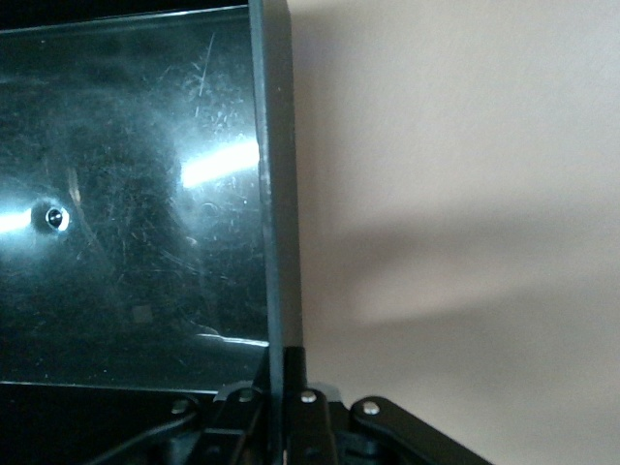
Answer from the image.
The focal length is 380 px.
pixel of the thin box wall: <275, 193>
